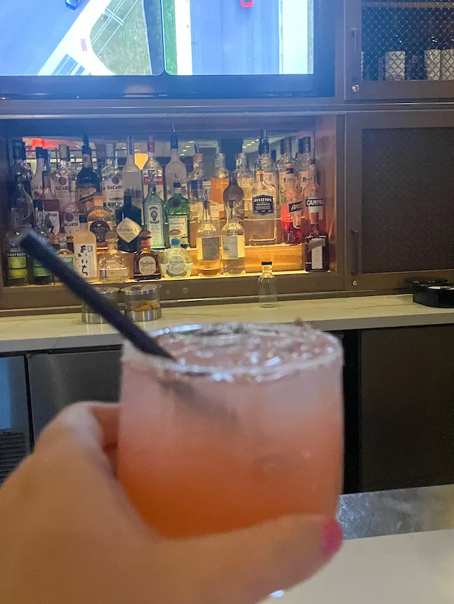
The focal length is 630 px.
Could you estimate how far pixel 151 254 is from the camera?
8.12ft

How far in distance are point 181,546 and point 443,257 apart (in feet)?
7.56

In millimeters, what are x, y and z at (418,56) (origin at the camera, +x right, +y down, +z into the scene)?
(751, -965, 2441)

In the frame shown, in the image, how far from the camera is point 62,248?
2537mm

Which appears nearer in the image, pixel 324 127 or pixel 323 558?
pixel 323 558

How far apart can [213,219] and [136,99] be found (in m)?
0.58

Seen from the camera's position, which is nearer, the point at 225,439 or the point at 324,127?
the point at 225,439

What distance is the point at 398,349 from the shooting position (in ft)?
7.06

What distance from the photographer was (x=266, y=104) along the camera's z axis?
7.62 ft

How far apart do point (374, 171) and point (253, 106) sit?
531mm

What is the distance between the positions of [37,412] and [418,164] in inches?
65.8

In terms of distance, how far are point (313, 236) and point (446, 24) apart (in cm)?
98

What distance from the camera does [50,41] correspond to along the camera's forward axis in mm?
2274

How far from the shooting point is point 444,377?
2178mm

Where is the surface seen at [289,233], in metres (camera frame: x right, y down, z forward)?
(0.26, -0.28, 2.62)

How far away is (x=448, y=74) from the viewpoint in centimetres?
242

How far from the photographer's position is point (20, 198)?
8.04 feet

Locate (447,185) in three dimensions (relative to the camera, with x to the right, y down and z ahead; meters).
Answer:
(0.87, -0.46, 2.47)

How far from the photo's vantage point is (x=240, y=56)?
2.34 meters

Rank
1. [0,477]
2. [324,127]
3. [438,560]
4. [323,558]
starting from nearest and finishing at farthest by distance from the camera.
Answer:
[323,558], [438,560], [0,477], [324,127]

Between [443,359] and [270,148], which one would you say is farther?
[270,148]

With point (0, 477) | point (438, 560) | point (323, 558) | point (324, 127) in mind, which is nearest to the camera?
point (323, 558)

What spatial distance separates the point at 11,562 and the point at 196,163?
2307 millimetres
